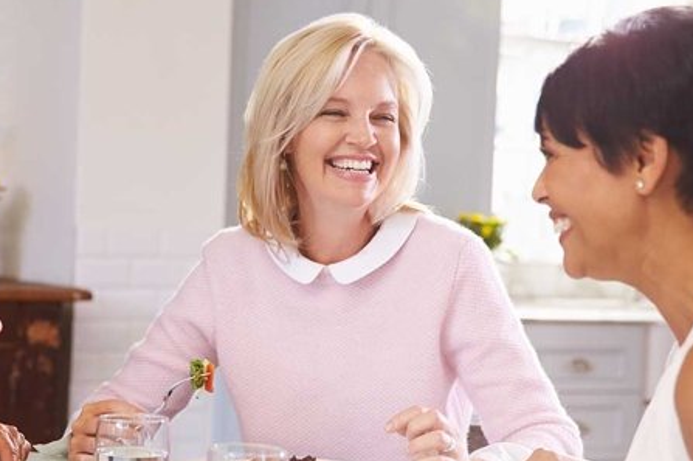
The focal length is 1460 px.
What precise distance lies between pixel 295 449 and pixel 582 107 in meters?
1.15

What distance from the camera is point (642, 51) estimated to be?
5.13 feet

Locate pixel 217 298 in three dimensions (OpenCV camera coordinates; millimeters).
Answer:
(-238, 126, 2693)

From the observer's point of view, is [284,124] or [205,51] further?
[205,51]

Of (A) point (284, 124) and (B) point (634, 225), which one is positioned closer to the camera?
(B) point (634, 225)

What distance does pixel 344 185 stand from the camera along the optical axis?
2.65 meters

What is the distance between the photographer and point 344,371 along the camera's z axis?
259 centimetres

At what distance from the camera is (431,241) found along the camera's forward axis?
267 centimetres

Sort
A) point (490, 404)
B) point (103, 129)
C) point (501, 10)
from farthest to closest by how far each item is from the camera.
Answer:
point (501, 10) → point (103, 129) → point (490, 404)

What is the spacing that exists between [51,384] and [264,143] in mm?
1473

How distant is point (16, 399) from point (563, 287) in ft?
7.94

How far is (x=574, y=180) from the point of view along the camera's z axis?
1642mm

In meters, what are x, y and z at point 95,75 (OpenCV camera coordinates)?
(-0.70, -0.43, 4.06)

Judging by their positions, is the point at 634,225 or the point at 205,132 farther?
the point at 205,132

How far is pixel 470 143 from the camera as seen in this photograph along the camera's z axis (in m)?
5.02

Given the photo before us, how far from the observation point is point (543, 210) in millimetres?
5539

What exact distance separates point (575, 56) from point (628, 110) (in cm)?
11

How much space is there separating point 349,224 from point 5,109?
2.07 m

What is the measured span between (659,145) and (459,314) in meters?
1.08

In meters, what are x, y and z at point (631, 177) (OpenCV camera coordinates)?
(0.31, -0.06, 1.59)

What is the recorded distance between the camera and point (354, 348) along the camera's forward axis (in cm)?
261

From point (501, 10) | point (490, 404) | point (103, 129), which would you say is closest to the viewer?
point (490, 404)

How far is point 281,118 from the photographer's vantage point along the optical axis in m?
2.72
